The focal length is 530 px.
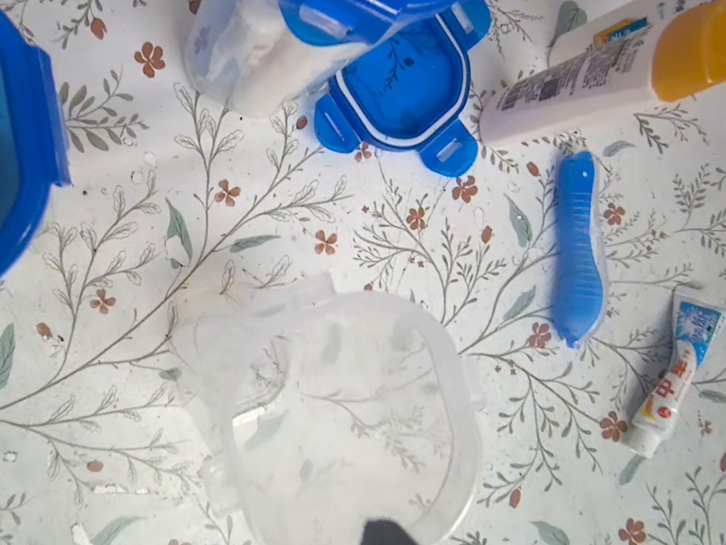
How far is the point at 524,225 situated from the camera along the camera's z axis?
0.364m

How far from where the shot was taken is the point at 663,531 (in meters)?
0.415

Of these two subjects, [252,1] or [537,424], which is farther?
[537,424]

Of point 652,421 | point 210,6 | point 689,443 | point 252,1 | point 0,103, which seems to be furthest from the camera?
point 689,443

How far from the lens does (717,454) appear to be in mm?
434

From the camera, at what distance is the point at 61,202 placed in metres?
0.237

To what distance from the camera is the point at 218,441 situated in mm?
278

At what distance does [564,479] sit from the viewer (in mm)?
379

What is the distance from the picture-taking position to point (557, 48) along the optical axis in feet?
1.197

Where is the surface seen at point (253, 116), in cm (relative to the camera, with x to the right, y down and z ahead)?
(-5.8, -7.8, 27.5)

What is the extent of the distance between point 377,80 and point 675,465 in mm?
295

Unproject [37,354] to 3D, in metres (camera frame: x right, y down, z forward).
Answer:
(-0.161, 0.040, 0.234)

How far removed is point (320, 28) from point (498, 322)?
229 millimetres

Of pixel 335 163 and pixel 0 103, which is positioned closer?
pixel 0 103

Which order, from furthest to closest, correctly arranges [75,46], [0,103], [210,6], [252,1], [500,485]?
[500,485] > [75,46] > [210,6] > [252,1] > [0,103]

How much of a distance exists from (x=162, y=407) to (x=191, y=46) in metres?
0.176

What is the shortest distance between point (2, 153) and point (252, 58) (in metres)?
0.127

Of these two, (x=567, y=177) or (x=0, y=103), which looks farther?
(x=567, y=177)

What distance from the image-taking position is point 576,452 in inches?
15.09

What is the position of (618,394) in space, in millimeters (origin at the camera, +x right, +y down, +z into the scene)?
(144, 69, 397)

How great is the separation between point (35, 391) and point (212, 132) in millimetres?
157

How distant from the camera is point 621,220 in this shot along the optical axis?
395 mm

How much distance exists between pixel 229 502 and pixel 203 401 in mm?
54
